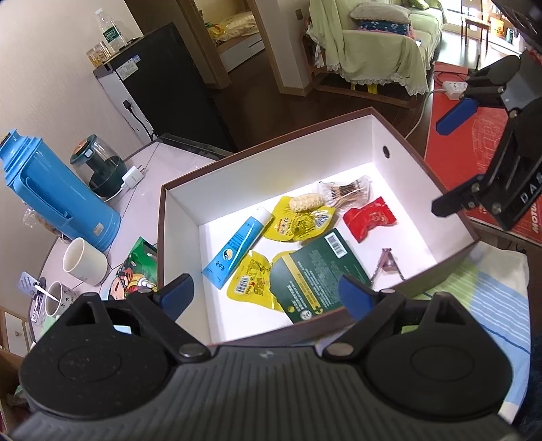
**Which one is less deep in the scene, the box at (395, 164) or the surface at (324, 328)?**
the surface at (324, 328)

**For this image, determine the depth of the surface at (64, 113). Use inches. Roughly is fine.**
roughly 29 in

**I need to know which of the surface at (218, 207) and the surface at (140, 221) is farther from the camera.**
the surface at (140, 221)

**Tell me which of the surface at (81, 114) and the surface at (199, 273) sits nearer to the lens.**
the surface at (199, 273)

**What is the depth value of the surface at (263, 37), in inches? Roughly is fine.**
roughly 65 in

